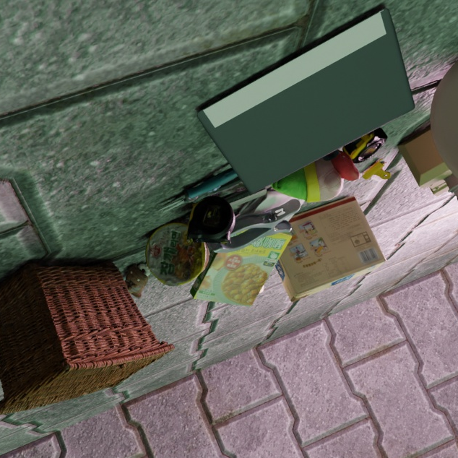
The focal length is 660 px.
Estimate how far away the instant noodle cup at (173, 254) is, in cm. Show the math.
Edge pixels: (176, 222), (176, 285)
True size across the view ≈ 10.4 cm
Size in pixels = 285 − 222 = 63 px
Depth = focal length × true size / size in pixels = 660 × 10.4 / 63 = 109.0 cm
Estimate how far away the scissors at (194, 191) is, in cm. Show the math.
Edge pixels: (159, 208), (237, 174)
True size across the view ≈ 12.2 cm
Size in pixels = √((237 − 159)² + (208 − 174)²) = 85 px
Depth = focal length × true size / size in pixels = 660 × 12.2 / 85 = 94.7 cm
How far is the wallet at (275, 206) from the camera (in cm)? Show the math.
Edge pixels: (237, 218), (304, 201)
True size across the view ≈ 11.9 cm
Size in pixels = √((304 − 237)² + (218 − 201)²) = 69 px
Depth = focal length × true size / size in pixels = 660 × 11.9 / 69 = 113.8 cm
